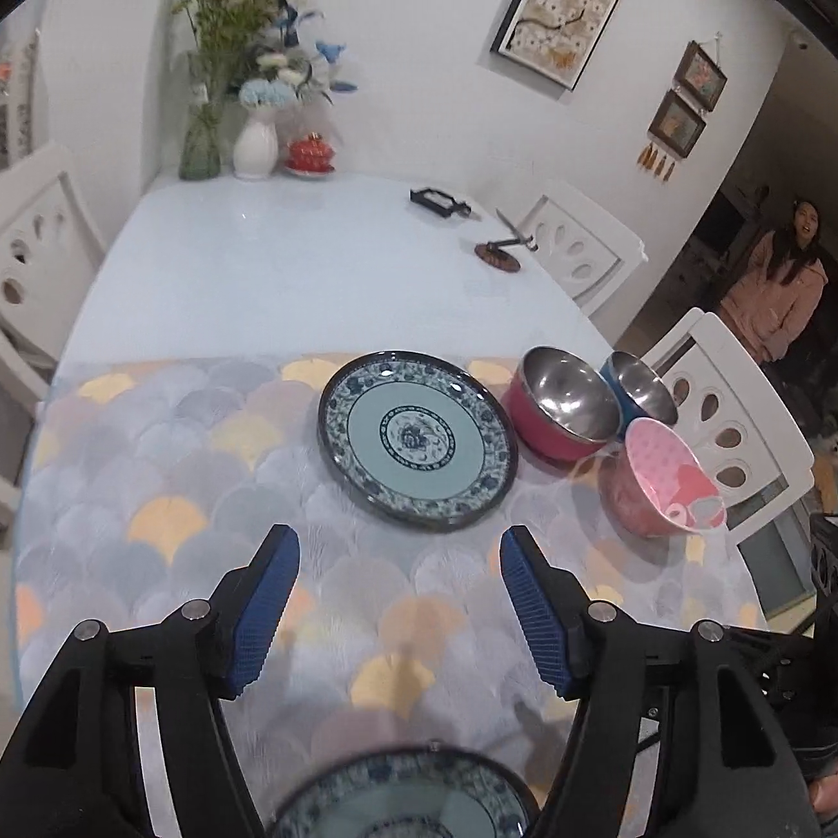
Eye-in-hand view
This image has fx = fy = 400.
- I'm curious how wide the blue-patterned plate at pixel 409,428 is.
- 17.3 centimeters
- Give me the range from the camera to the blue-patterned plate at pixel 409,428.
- 34.3 centimeters
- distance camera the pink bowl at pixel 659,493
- 38.0 centimeters
